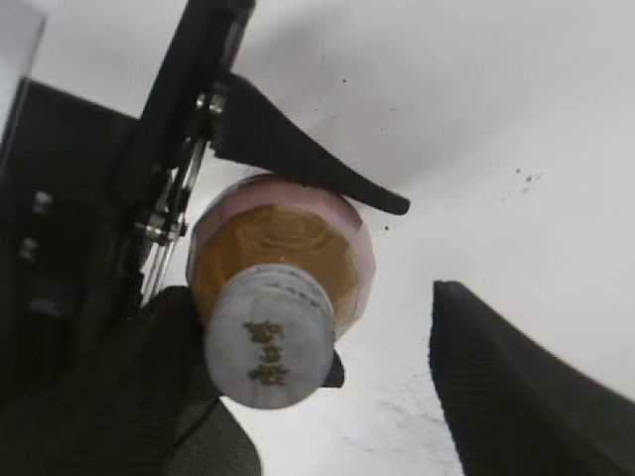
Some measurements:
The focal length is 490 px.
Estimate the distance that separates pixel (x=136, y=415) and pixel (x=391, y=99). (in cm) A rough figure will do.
26
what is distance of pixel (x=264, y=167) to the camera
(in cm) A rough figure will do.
14
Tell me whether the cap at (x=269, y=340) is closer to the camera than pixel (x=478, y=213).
Yes.
